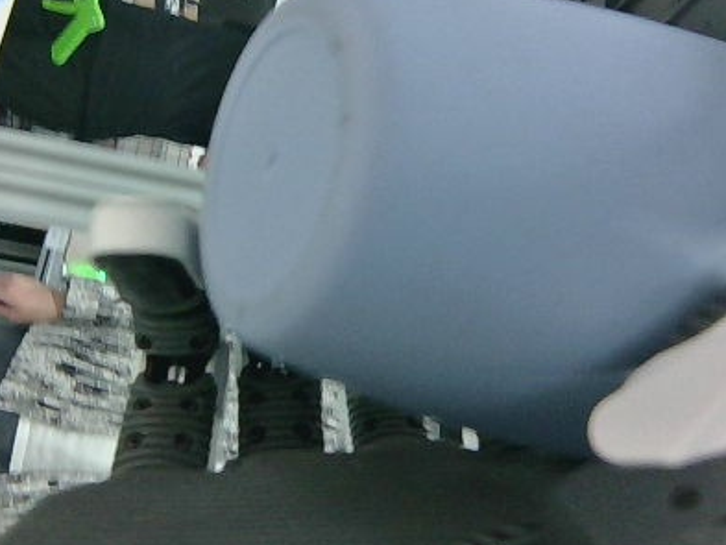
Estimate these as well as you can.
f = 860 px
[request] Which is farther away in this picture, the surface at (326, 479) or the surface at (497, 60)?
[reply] The surface at (497, 60)
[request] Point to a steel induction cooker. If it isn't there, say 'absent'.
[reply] absent
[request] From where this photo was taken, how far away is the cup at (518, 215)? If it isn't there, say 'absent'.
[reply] 177 millimeters
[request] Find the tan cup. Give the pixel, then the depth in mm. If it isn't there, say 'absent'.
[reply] absent
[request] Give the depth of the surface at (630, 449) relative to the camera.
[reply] 107 millimeters
